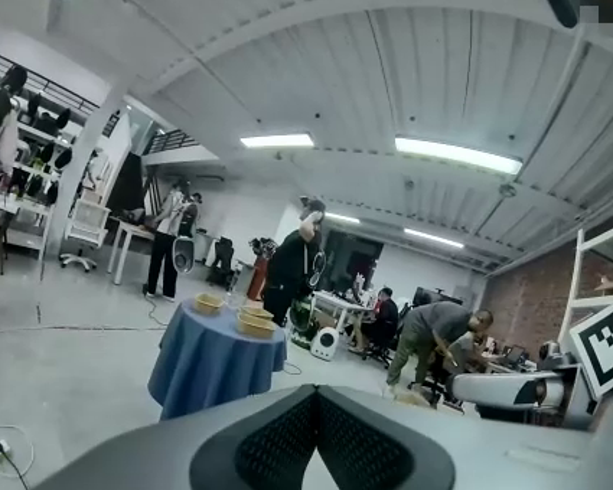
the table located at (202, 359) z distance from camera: 0.7 meters
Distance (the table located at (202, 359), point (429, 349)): 2.4 meters
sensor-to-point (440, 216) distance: 3.9 meters
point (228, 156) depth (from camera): 4.5 meters
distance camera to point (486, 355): 2.2 meters
